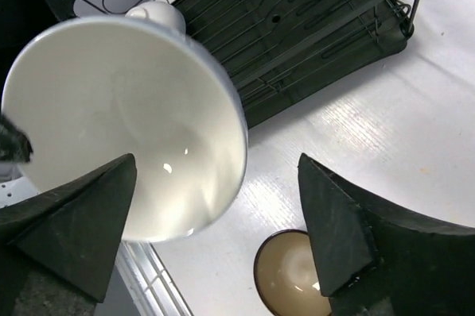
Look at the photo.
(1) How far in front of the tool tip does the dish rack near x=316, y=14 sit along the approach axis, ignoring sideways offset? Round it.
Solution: 35 cm.
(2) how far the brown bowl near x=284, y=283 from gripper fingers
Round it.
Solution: 35 cm.
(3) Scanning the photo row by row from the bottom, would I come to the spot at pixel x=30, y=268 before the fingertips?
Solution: Yes.
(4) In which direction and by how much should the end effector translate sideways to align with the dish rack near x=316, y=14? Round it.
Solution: Right by 14 cm.
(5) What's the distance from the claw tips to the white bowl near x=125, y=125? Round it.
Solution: 5 cm.
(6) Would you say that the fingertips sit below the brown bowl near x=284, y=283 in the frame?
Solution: No.
